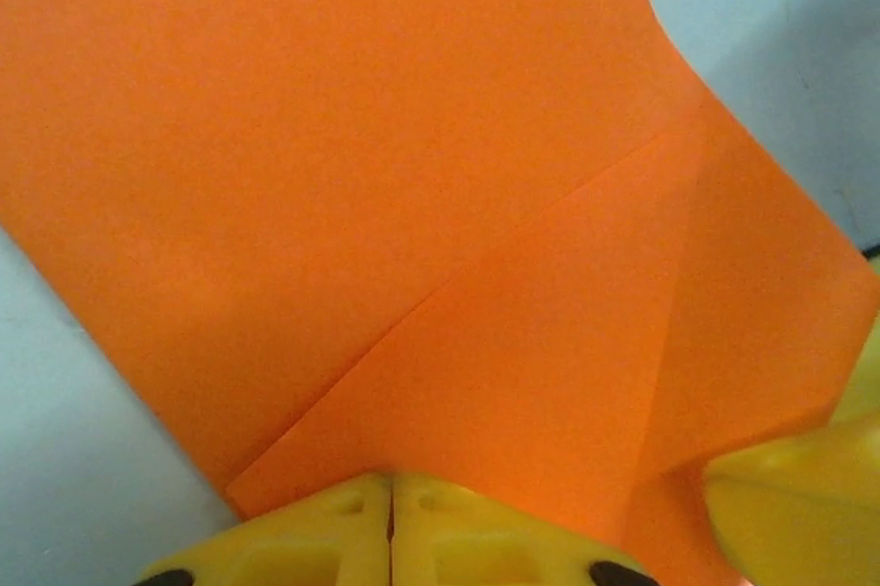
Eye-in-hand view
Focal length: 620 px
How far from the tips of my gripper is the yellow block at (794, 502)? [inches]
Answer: 2.1 in
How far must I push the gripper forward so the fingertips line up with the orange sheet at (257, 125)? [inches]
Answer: 0.4 in
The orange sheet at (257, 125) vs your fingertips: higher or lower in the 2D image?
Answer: higher
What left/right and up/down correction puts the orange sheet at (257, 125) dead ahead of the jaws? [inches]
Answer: 0.7 in to the left / 2.2 in up
